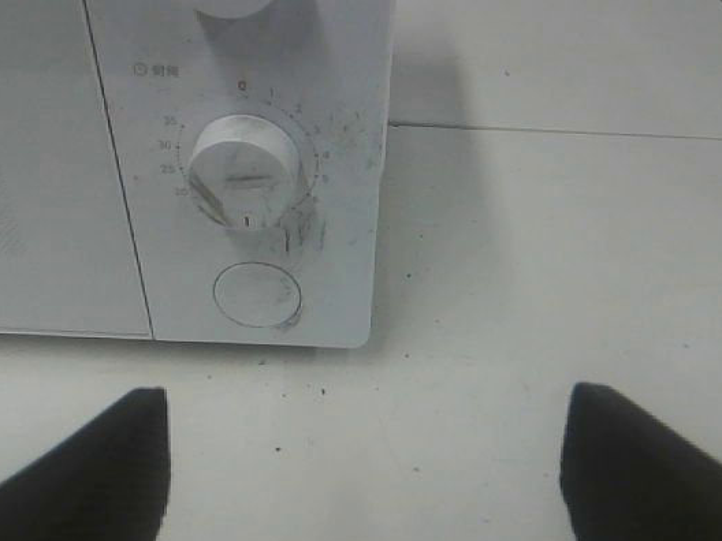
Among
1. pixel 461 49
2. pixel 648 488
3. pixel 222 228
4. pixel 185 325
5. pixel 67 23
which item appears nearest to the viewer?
pixel 648 488

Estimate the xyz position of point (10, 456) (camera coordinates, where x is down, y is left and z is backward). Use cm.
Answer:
(7.2, 13.6, -26.9)

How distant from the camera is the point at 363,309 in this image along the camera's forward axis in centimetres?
28.7

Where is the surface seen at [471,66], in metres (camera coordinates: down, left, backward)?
(-0.185, -0.099, -0.614)

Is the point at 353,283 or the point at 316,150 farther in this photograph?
the point at 353,283

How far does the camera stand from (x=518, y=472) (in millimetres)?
271

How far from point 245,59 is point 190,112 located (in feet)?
0.092

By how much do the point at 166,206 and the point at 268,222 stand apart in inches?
1.77

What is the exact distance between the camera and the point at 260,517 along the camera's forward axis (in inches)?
9.92

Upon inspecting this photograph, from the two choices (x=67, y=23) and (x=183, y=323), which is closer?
(x=67, y=23)

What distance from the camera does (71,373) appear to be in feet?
0.998

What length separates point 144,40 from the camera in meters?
0.217

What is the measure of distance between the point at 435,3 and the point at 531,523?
63.5 cm

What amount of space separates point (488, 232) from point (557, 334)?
0.090m

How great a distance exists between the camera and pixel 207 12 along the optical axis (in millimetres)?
197

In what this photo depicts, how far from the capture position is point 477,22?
2.329 feet

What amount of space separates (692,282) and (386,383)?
188 millimetres

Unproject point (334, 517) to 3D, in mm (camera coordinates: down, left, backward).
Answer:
(90, 10, -253)

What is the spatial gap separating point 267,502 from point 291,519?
0.012 metres

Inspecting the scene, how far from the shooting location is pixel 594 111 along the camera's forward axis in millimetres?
546

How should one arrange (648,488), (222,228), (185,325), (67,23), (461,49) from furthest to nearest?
(461,49)
(185,325)
(222,228)
(67,23)
(648,488)

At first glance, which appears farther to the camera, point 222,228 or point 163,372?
point 163,372

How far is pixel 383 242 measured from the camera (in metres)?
0.393
